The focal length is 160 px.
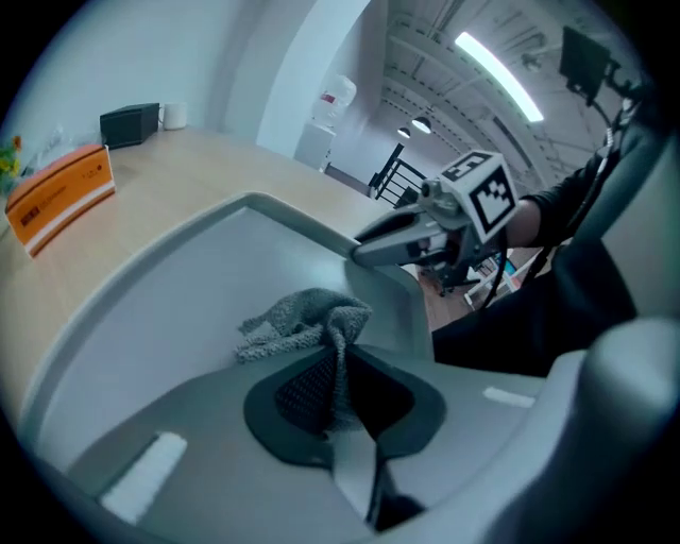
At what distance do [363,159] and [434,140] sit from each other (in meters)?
2.132

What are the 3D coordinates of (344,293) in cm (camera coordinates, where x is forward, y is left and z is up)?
(16.0, -0.5, -2.4)

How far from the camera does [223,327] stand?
9.3cm

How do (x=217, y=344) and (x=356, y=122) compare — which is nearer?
(x=217, y=344)

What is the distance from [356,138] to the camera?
3405mm

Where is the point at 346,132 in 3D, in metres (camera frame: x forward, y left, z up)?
(3.319, -0.190, 3.484)

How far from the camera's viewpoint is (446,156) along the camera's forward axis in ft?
11.605

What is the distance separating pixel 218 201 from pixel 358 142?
4.591 m

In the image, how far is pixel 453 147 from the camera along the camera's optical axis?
130.57 inches

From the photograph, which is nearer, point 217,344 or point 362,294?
point 217,344

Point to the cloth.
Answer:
(302,325)

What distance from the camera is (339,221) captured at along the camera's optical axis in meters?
0.281

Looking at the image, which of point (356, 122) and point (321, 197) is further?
point (356, 122)

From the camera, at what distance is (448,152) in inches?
135.56

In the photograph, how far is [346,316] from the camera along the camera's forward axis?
0.363 feet

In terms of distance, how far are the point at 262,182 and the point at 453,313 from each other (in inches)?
98.52

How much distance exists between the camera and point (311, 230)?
0.191 meters

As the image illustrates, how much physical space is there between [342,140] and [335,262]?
457.1cm
